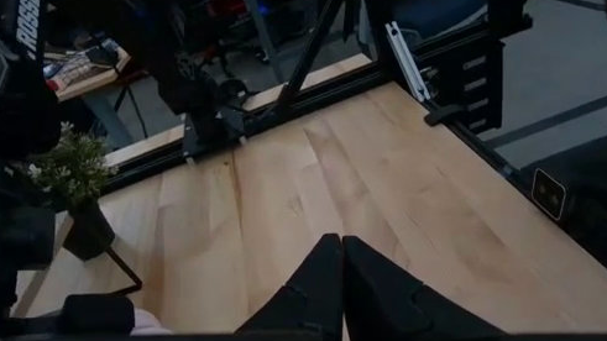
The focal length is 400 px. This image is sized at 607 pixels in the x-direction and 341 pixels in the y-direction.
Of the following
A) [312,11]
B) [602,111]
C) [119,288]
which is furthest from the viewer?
[312,11]

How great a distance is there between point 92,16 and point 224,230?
0.325 m

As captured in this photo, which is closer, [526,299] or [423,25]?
[526,299]

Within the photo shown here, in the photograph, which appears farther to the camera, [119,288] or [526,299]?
[119,288]

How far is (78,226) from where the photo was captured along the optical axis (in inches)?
23.25

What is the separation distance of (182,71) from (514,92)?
217.1 centimetres

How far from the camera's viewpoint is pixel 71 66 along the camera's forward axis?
2.204 meters

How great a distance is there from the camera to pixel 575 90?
6.992 feet

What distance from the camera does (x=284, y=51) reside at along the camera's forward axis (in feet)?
11.271

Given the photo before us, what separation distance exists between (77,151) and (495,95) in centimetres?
78.3

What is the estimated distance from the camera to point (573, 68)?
7.607ft

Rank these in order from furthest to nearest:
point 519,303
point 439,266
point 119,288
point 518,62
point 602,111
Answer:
point 518,62 → point 602,111 → point 119,288 → point 439,266 → point 519,303

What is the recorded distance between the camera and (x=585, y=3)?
2.993 metres

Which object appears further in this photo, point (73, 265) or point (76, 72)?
point (76, 72)

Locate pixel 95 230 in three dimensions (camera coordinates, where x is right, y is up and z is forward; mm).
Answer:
(-320, -93, 612)

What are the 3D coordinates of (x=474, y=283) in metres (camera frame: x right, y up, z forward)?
(0.167, -0.111, 0.386)

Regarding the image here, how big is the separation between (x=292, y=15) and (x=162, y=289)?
132.30 inches

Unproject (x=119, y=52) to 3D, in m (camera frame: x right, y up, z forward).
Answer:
(-0.970, 0.620, 2.132)

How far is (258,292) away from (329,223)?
0.417 feet

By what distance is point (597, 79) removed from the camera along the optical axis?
2.151 meters

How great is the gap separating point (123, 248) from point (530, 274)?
22.01 inches

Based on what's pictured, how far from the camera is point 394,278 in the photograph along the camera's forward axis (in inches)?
3.03

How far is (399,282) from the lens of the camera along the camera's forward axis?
2.95 inches
